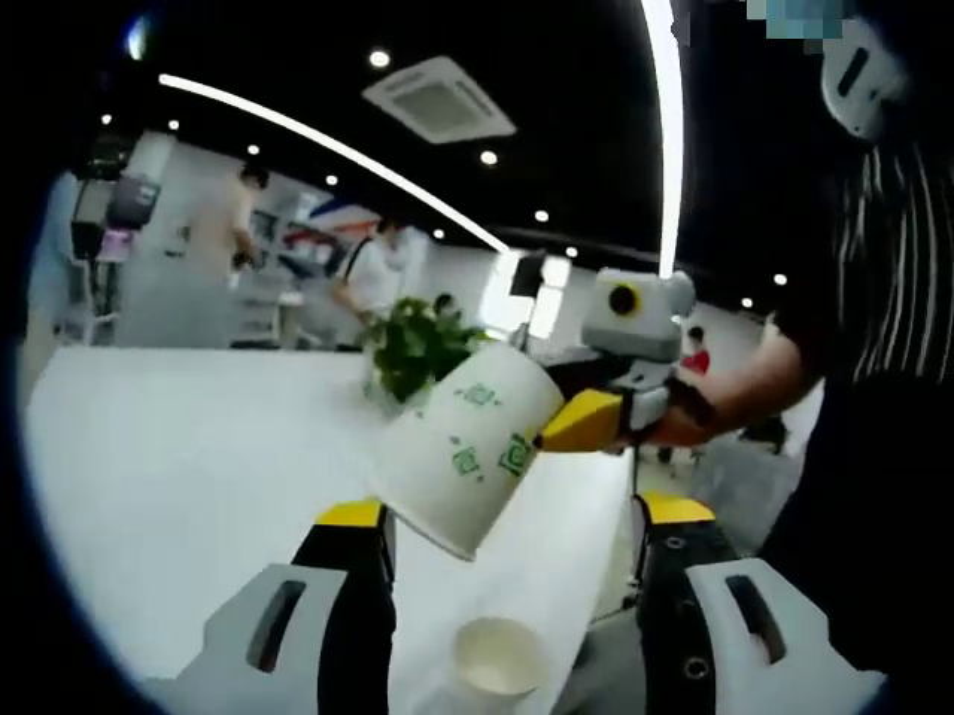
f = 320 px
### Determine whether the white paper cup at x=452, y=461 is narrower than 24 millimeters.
No

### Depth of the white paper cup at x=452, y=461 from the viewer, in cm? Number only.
11.2

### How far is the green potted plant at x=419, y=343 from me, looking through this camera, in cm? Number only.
70.7

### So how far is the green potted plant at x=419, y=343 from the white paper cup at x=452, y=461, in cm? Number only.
62.7

